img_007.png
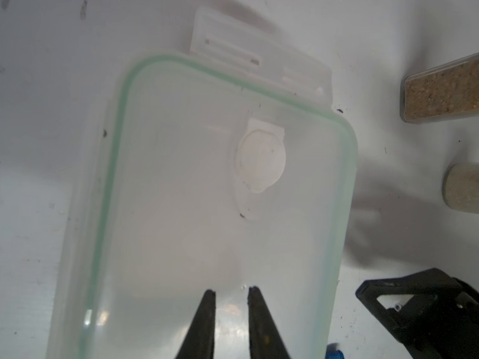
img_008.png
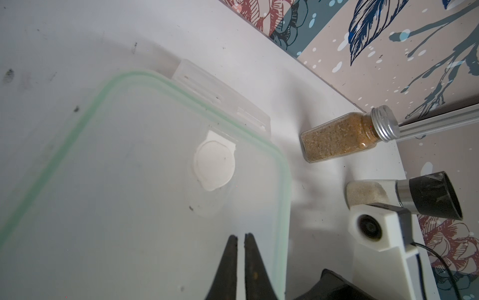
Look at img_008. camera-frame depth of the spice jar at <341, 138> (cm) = 23.2
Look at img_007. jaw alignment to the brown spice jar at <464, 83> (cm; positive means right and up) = (22.3, 7.4)
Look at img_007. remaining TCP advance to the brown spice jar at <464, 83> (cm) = 15.4
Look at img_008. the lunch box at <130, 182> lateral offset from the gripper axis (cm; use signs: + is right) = -9.0
